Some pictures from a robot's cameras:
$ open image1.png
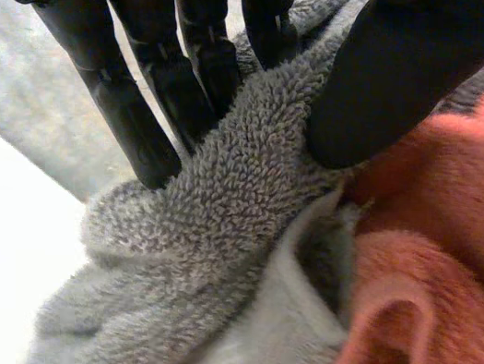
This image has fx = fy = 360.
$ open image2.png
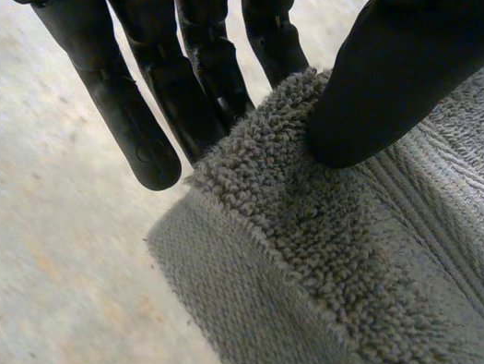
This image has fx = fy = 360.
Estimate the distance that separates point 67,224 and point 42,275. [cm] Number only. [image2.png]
9.7
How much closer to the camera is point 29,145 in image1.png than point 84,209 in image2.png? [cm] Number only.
26.0
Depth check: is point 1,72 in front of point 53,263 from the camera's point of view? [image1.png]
no
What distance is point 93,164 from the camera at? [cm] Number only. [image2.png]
73.4
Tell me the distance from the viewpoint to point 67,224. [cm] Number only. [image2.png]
69.9
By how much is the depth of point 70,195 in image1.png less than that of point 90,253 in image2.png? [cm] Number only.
23.5
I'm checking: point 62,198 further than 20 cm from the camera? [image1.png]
yes
